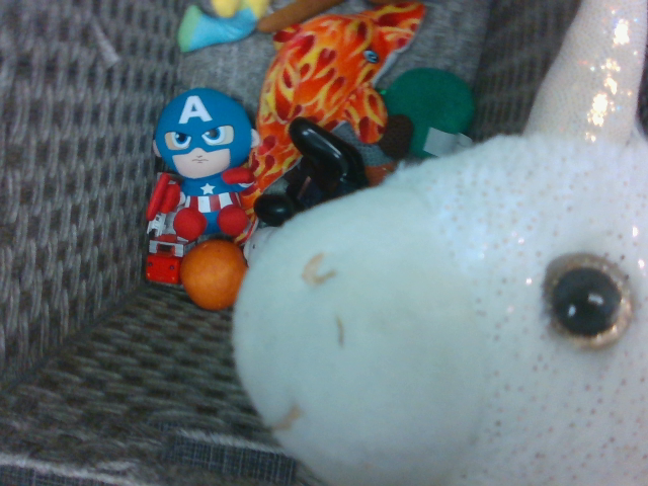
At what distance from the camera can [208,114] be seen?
0.65m

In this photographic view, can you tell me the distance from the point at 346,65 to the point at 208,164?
18.0cm

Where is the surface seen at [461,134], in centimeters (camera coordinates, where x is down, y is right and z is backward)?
(-10.4, 13.7, -61.9)

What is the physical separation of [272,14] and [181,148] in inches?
6.93

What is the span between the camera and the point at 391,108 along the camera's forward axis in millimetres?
632

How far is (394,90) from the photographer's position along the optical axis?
634 mm

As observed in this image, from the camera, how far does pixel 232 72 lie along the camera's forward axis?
27.32 inches

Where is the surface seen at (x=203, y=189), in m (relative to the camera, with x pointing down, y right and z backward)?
(-0.052, -0.135, -0.677)

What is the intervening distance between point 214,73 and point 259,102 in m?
0.06

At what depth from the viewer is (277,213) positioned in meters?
0.65

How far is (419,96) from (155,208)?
0.983 feet

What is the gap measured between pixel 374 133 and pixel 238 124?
0.15 m

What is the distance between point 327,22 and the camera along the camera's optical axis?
0.61 metres

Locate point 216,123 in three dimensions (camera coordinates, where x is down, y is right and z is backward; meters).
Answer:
(-0.120, -0.115, -0.648)

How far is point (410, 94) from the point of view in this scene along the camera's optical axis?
0.63 metres

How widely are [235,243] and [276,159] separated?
0.11m

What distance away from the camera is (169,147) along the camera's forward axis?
2.118ft

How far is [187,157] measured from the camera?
2.136 feet
